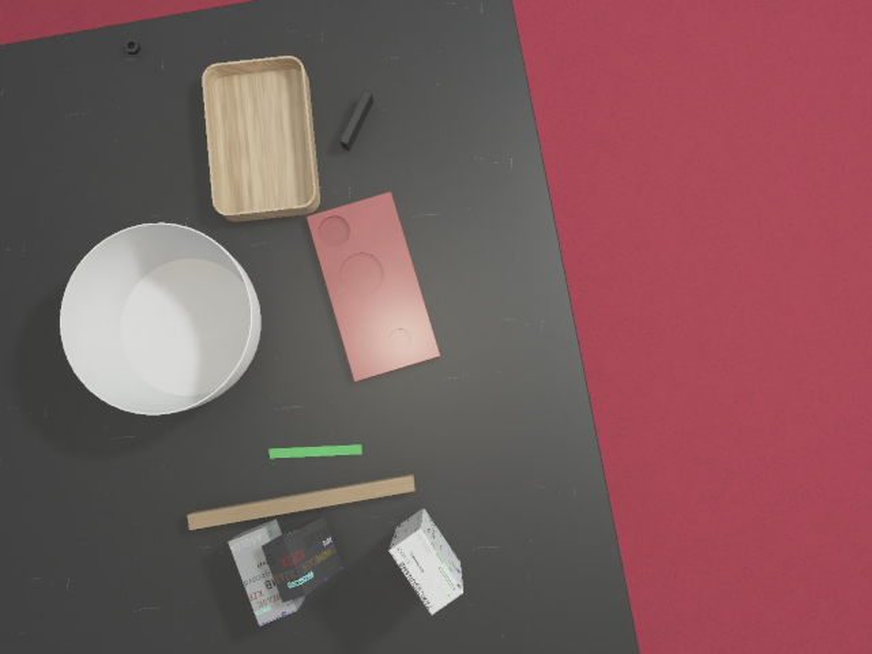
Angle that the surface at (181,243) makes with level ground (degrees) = 78
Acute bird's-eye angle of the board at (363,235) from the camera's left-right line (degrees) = 73
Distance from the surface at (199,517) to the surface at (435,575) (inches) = 12
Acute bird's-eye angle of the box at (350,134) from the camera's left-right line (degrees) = 65
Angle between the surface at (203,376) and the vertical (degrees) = 90
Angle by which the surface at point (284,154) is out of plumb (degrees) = 90
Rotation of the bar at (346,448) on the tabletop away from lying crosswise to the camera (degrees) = 3
